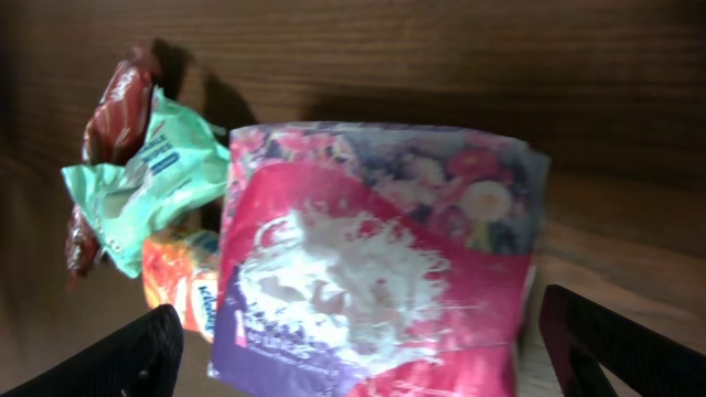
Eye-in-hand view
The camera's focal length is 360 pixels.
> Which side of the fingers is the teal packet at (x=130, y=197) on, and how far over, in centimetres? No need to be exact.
13 cm left.
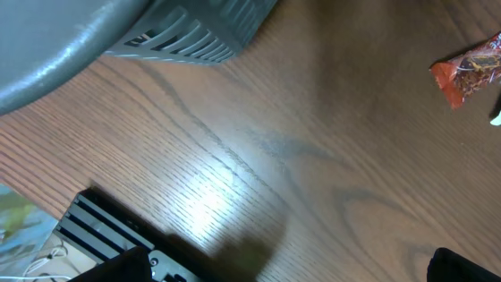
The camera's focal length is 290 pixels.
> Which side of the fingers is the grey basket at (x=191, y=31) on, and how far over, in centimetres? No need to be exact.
5 cm left.
